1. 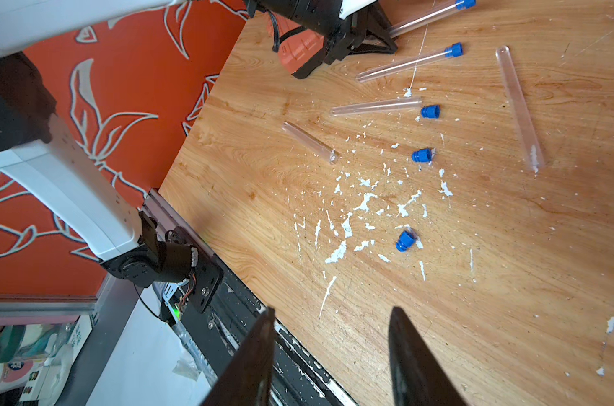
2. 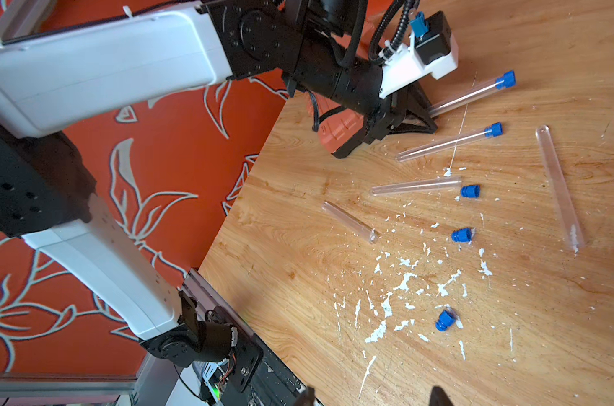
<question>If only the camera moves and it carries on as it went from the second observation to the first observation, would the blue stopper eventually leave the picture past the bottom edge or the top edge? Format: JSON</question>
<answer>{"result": "the top edge"}</answer>
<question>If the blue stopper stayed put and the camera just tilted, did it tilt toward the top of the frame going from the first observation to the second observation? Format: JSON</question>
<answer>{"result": "yes"}</answer>
